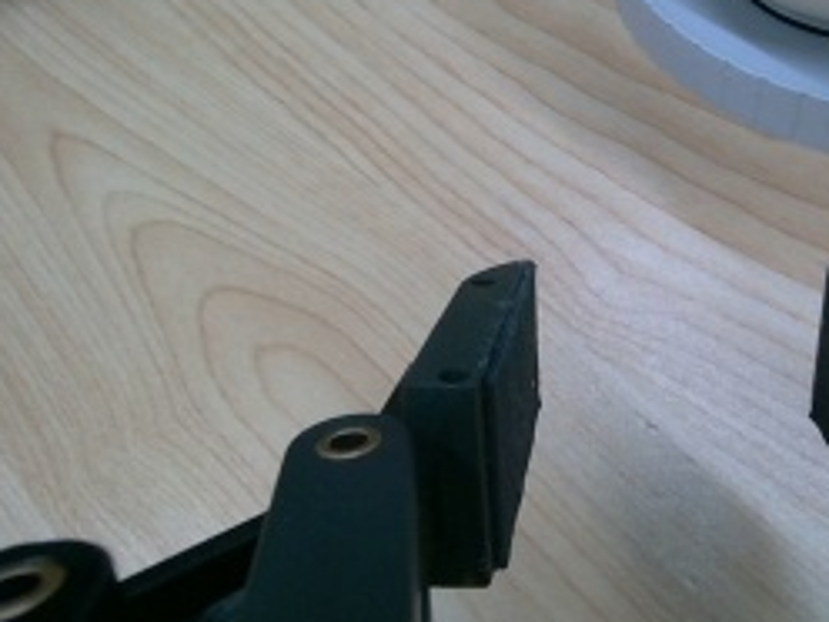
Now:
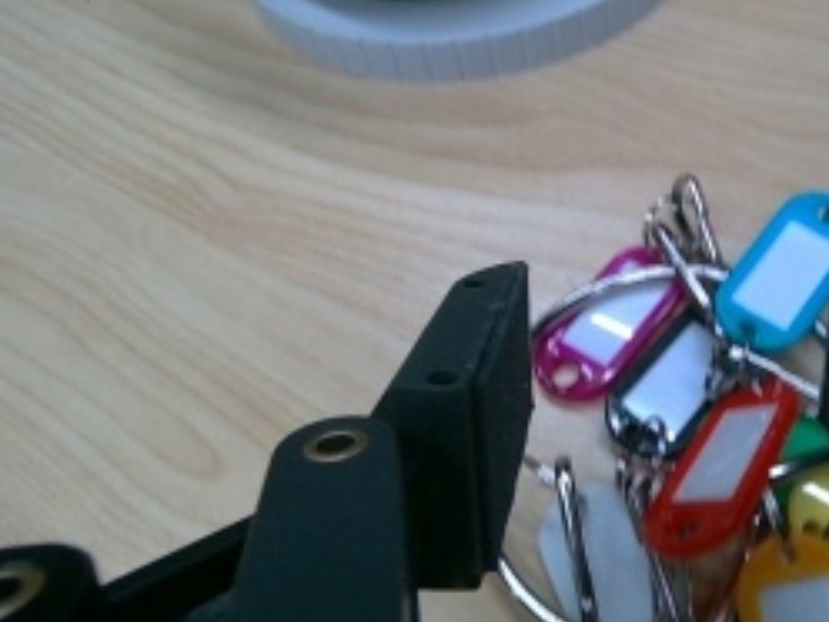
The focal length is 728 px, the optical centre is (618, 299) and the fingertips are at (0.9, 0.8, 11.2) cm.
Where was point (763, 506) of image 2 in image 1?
out of view
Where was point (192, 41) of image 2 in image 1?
[545, 47]
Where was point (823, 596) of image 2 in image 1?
out of view
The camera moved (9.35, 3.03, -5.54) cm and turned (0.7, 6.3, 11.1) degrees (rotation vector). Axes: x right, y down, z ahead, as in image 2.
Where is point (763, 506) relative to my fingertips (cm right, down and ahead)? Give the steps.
In image 1: out of view, so can't triangulate
Depth by eye ≈ 14.0 cm
Right of the camera = (x − centre x) × depth ÷ focal length = (763 − 618) × 14.0 ÷ 728 = 2.8 cm
Down from the camera = (y − centre y) × depth ÷ focal length = (506 − 299) × 14.0 ÷ 728 = 4.0 cm
From the fingertips = (right, down, depth) − fingertips = (2.8, 4.0, 14.0) − (0.9, 0.8, 11.2) = (1.9, 3.2, 2.8) cm
If I closed now, would that point be between the fingertips? no
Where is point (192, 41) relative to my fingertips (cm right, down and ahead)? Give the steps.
In image 1: (545, 47)
Lens distortion: small
Without the rotation = (545, 47) rotated by (-0.7, -6.3, -11.1) degrees = (416, 79)
Disparity in x = 416 − 192 = 224 px
Pixels from centre = 416 − 618 = -202 px
Depth = (focal length × move right − pixels from centre × move ahead) ÷ disparity = (728 × 9.35 − (-202) × (-5.54)) ÷ 224 = (6806.8 − 1119.08) ÷ 224 = 5687.72 ÷ 224 = 25.4 cm
Right of the camera ≈ -15.0 cm
Down from the camera ≈ -9.1 cm
From the fingertips = (right, down, depth) − fingertips = (-15.0, -9.1, 25.4) − (0.9, 0.8, 11.2) = (-15.9, -9.9, 14.2) cm
If I closed now, would that point be between the fingertips? no
